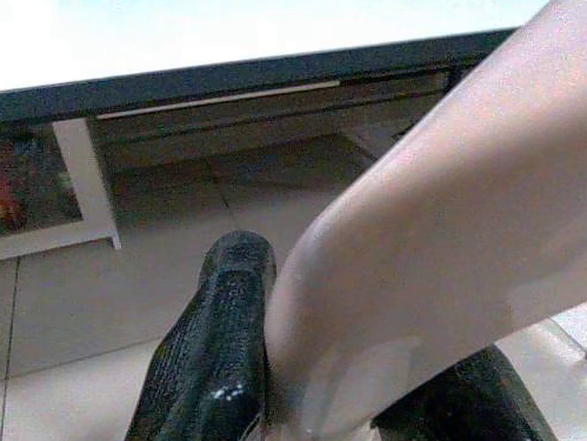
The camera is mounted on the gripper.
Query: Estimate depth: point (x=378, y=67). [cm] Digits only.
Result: 28.2
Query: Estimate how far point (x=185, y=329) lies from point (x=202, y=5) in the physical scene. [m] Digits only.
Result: 0.303
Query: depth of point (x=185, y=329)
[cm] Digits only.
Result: 6.5
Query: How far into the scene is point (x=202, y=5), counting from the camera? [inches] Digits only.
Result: 12.5
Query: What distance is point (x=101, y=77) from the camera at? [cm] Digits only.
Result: 23.0
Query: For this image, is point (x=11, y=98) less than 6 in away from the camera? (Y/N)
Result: N.
